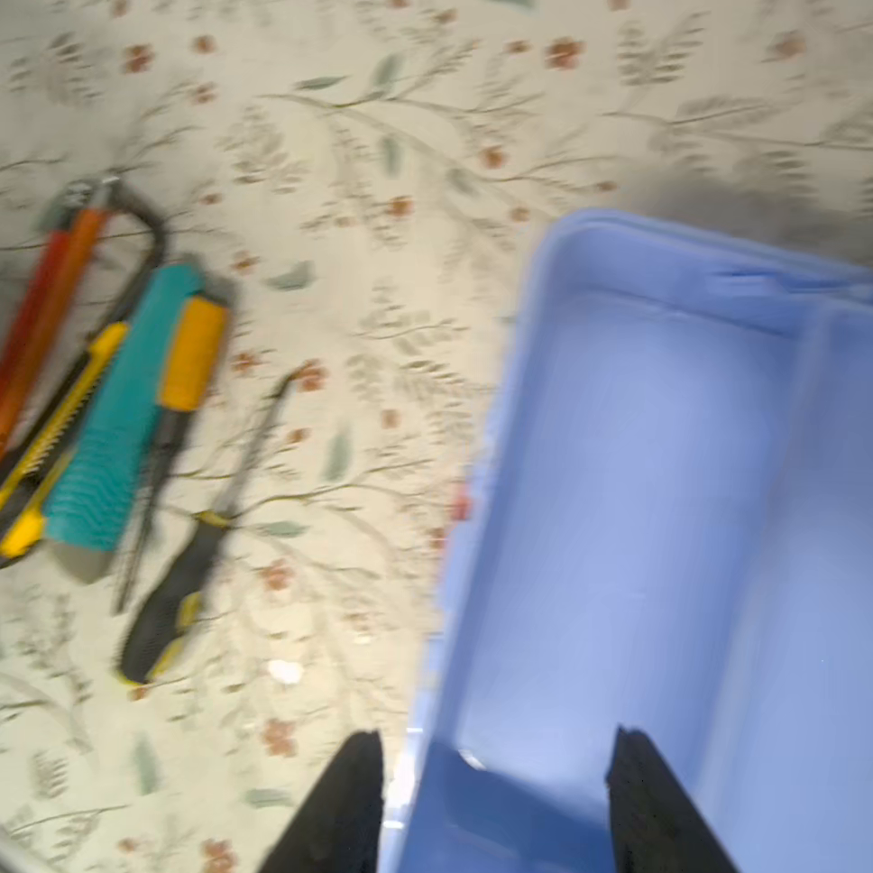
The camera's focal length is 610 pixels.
Prompt: Would the hand remain short of the tray at [648, 500] following a 7 centimetres forward move along its axis? True or false?
Response: true

Prompt: How much left-right adjustment before the fingers are lined up with the tray at [648, 500]? Roughly is fine. Don't use digits.
Response: right seven centimetres

